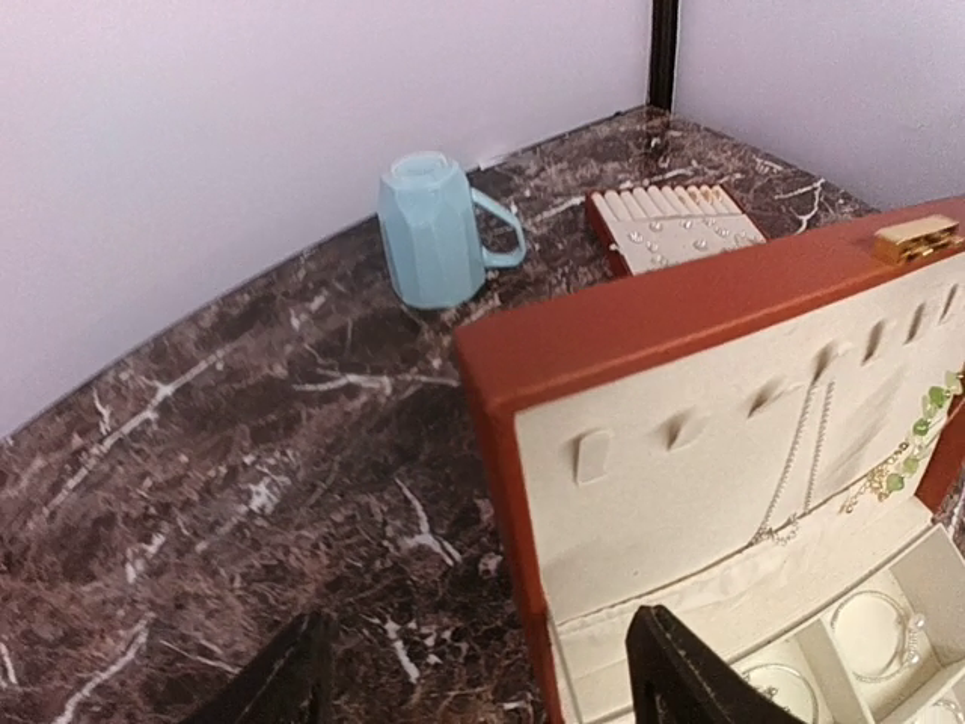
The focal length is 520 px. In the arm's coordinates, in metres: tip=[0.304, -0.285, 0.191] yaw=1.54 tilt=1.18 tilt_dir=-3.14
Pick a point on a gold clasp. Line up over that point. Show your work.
Gold clasp: pixel (906, 242)
Spot straight below the gripper: (513, 711)
Offset right in the image ≈ 0.105 m
Offset up in the image ≈ 0.056 m
Image right, in the arm's axes = (cos(yaw), sin(yaw)) = (cos(1.54), sin(1.54)) = (0.031, 1.000)
Image up, in the arm's axes = (-sin(yaw), cos(yaw)) = (-1.000, 0.031)
Move = offset right × image right + offset up × image up = 0.105 × (0.031, 1.000) + 0.056 × (-1.000, 0.031) = (-0.053, 0.107) m
Goal = tip + move = (0.304, -0.285) + (-0.053, 0.107) = (0.251, -0.178) m
Distance to move = √((-0.053)² + 0.107²) = 0.119 m
Lined up before the move (within 0.02 m)? 0.119 ≥ 0.02, so no
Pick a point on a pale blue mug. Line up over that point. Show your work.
Pale blue mug: pixel (438, 257)
Spot straight below the gripper: (513, 711)
Offset right in the image ≈ -0.038 m
Offset up in the image ≈ 0.304 m
Image right, in the arm's axes = (cos(yaw), sin(yaw)) = (cos(1.54), sin(1.54)) = (0.031, 1.000)
Image up, in the arm's axes = (-sin(yaw), cos(yaw)) = (-1.000, 0.031)
Move = offset right × image right + offset up × image up = -0.038 × (0.031, 1.000) + 0.304 × (-1.000, 0.031) = (-0.305, -0.029) m
Goal = tip + move = (0.304, -0.285) + (-0.305, -0.029) = (-0.001, -0.314) m
Distance to move = √((-0.305)² + (-0.029)²) = 0.306 m
Lined up before the move (within 0.02 m)? 0.306 ≥ 0.02, so no
